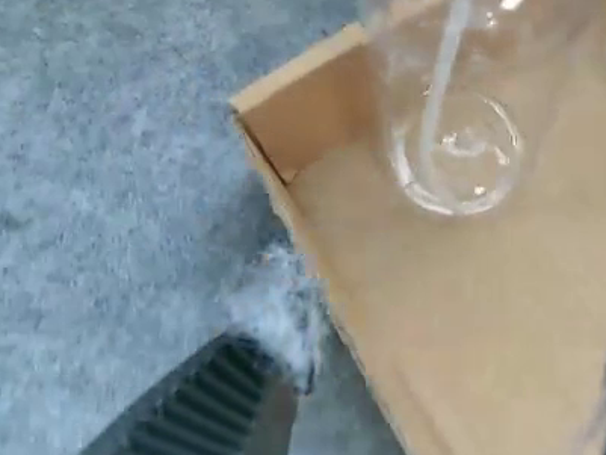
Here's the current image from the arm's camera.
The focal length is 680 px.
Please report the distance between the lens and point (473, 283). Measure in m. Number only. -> 0.180
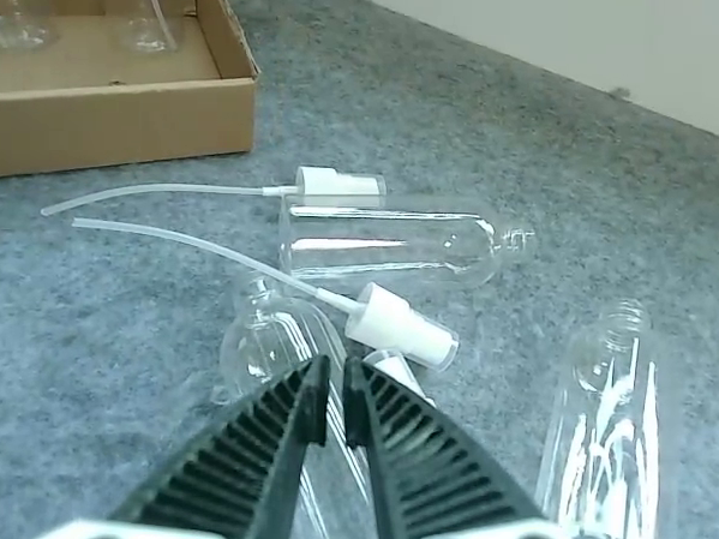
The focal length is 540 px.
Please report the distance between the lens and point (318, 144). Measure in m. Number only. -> 0.299
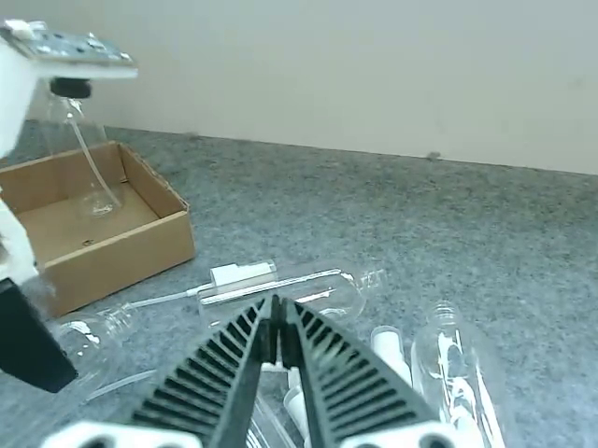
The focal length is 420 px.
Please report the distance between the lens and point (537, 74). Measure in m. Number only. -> 0.370
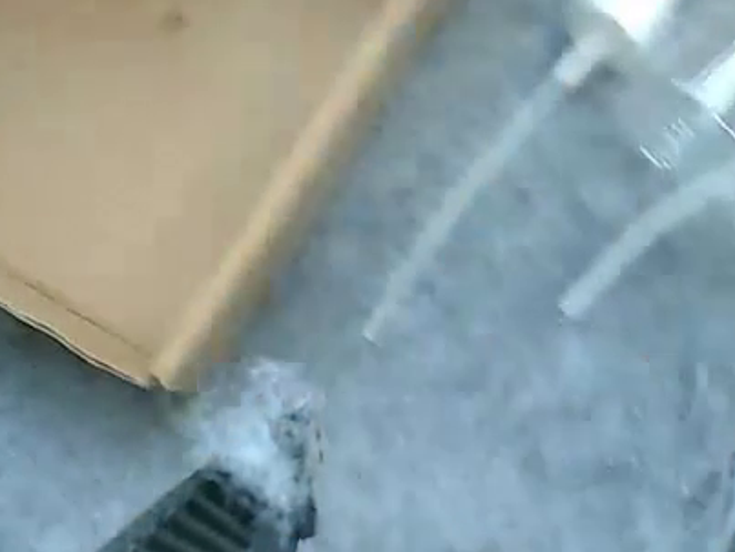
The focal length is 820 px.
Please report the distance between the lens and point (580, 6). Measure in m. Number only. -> 0.247
